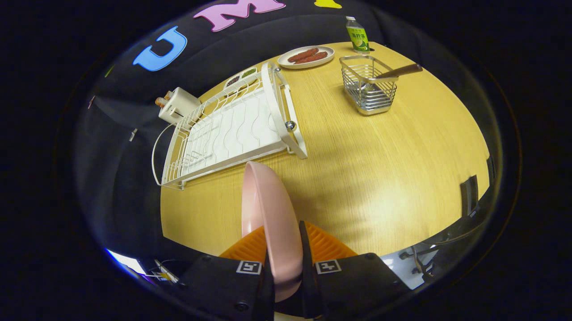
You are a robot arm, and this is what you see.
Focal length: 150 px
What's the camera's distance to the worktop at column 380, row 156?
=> about 0.203 m
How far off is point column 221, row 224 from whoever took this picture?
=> about 0.271 m
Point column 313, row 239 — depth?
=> about 0.101 m
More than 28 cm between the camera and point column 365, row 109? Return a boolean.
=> false
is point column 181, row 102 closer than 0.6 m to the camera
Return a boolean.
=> true
